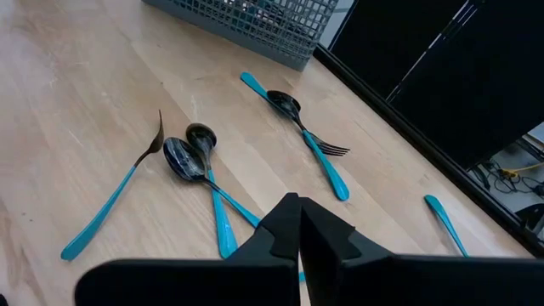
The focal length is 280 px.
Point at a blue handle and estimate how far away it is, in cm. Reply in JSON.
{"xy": [338, 185], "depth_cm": 34.8}
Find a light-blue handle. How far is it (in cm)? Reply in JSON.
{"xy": [76, 246], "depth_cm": 22.4}
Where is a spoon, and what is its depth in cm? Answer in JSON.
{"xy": [199, 133], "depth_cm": 32.3}
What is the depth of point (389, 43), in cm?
135.0
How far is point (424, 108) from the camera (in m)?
1.346
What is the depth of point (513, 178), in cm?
200.6
